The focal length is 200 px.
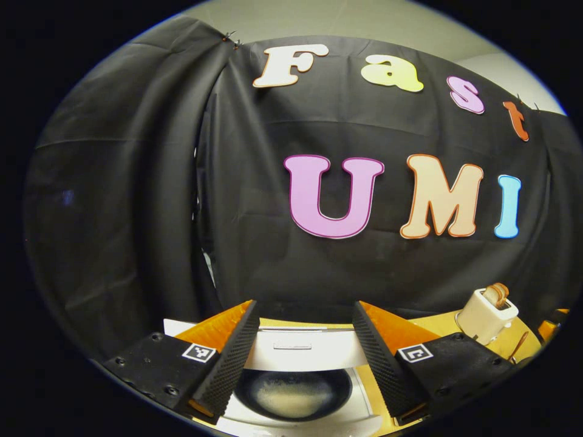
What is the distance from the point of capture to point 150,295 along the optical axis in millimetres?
416

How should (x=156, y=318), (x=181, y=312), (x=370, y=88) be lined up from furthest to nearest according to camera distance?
1. (x=181, y=312)
2. (x=370, y=88)
3. (x=156, y=318)

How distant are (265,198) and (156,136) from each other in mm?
412

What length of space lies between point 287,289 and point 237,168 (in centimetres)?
49.6

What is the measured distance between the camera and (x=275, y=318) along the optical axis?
0.677 m

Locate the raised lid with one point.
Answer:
(295, 350)

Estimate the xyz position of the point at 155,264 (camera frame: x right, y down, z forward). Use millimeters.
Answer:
(-401, 148, 454)

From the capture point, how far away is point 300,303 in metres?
0.650

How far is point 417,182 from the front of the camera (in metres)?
0.473

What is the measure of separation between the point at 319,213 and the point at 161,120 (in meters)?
0.589

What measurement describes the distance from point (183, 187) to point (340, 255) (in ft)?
1.800

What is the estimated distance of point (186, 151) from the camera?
0.511 meters

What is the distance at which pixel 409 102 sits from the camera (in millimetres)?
428

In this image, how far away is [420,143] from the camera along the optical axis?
451mm

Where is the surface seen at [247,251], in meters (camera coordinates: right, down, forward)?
(-0.150, 0.126, 0.638)

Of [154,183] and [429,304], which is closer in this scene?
[154,183]

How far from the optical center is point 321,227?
0.590m

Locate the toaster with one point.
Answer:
[486, 315]
